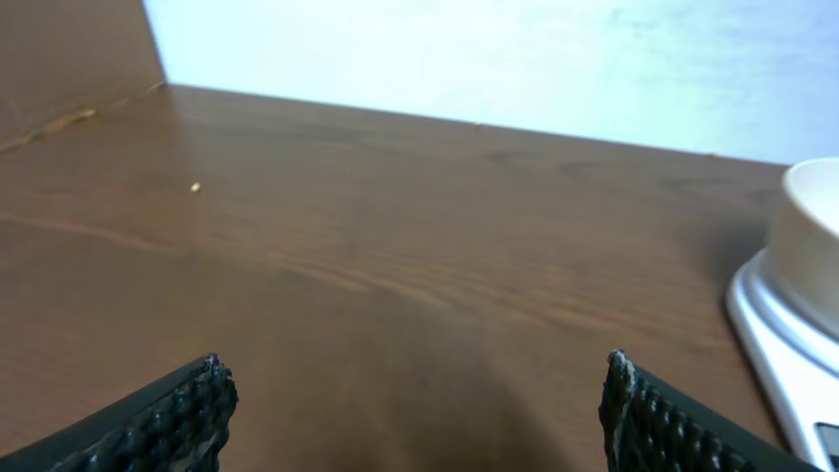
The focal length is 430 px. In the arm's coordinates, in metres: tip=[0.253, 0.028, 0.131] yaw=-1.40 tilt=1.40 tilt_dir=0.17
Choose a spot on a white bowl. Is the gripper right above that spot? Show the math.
White bowl: at (802, 251)
Spot straight below the gripper: below the image
Gap right in the image ≈ 0.220 m
Gap up in the image ≈ 0.135 m
Image right, in the arm's axes = (cos(yaw), sin(yaw)) = (cos(-1.40), sin(-1.40)) = (0.170, -0.985)
Image up, in the arm's axes = (-sin(yaw), cos(yaw)) = (0.985, 0.170)
Move = gap right × image right + gap up × image up = 0.220 × (0.170, -0.985) + 0.135 × (0.985, 0.170) = (0.170, -0.194) m
New position = tip + move = (0.253, 0.028) + (0.170, -0.194) = (0.423, -0.166) m
Distance to move = √(0.170² + (-0.194)²) = 0.258 m
Lined up (within 0.02 m)? 0.258 ≥ 0.02, so no
